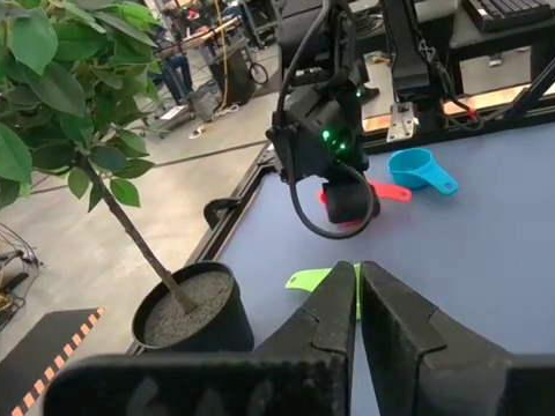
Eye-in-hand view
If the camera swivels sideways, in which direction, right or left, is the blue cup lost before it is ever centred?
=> Left
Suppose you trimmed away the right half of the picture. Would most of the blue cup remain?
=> No
